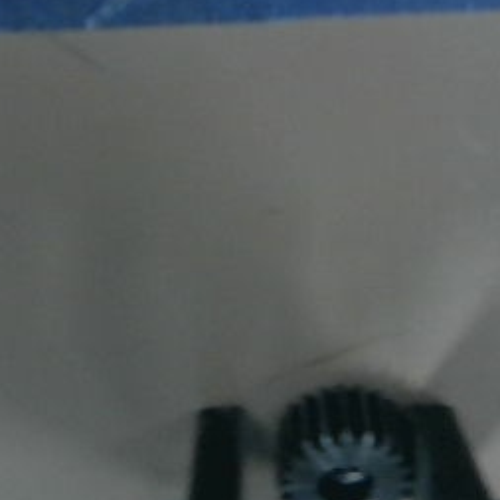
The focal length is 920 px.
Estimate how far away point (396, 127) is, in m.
0.13
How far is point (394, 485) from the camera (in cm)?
12.9
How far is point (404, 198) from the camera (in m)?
0.13
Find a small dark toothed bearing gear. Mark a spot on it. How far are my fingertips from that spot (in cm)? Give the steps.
Where the fingertips would meet: at (329, 462), depth ≈ 16.0 cm
Small dark toothed bearing gear: at (346, 441), depth ≈ 14.4 cm
Ahead = object depth − fingertip depth = 14.4 − 16.0 = -1.6 cm
Right of the fingertips ≈ 0.1 cm
Down from the fingertips ≈ -0.9 cm
Total distance = √(ahead² + right² + down²) = √((-1.6)² + 0.1² + (-0.9)²) = 1.8 cm
